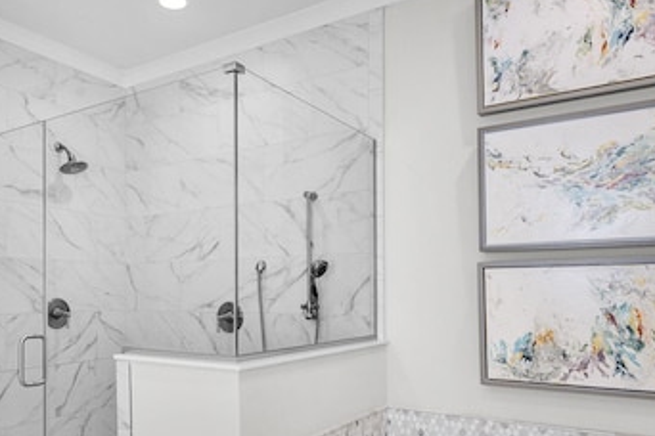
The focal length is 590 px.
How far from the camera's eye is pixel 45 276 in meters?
2.37

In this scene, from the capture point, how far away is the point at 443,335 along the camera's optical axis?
2611mm

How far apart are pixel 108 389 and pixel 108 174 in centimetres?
84

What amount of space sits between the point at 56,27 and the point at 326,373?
7.61ft

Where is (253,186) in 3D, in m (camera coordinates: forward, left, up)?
(2.09, 0.27, 0.11)

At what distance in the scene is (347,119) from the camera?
9.64 ft

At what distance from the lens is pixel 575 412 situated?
236 cm

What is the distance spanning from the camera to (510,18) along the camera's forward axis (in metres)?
2.57

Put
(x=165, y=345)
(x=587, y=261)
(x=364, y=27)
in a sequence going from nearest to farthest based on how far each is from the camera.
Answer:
1. (x=165, y=345)
2. (x=587, y=261)
3. (x=364, y=27)

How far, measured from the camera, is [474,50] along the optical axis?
8.81 feet

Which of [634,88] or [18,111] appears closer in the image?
[634,88]

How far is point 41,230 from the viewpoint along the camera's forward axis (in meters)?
2.42

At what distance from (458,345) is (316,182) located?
92cm

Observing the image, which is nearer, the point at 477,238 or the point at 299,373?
the point at 299,373

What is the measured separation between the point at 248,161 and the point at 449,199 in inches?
38.9

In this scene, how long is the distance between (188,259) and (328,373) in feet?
2.37

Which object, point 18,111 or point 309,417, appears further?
point 18,111

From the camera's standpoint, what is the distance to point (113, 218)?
2.19 metres

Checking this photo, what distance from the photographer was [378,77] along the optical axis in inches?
114

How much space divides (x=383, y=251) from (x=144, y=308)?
1.19 m

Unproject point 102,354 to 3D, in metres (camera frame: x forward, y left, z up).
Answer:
(2.17, 0.89, -0.54)

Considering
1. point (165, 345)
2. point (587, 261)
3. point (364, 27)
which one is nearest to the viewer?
point (165, 345)

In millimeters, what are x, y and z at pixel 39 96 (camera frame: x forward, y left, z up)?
(3171, 1594, 668)
